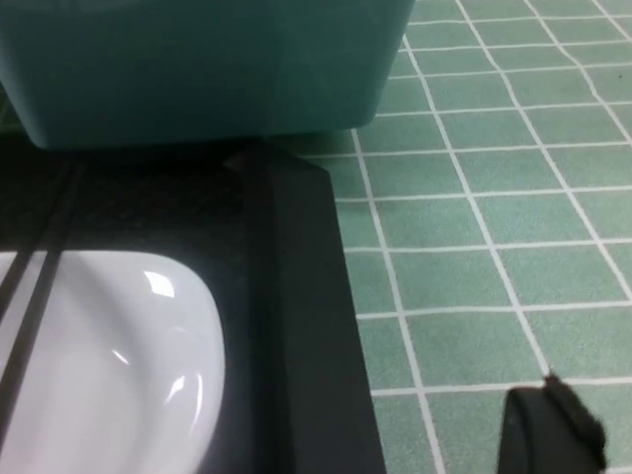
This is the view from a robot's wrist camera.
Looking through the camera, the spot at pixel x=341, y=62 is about 365 mm away.
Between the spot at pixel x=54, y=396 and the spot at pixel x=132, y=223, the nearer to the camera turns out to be the spot at pixel x=54, y=396.
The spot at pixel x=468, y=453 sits 272 mm from the camera.
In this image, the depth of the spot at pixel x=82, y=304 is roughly 287 mm.
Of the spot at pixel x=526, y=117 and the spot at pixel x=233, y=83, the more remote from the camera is the spot at pixel x=526, y=117.
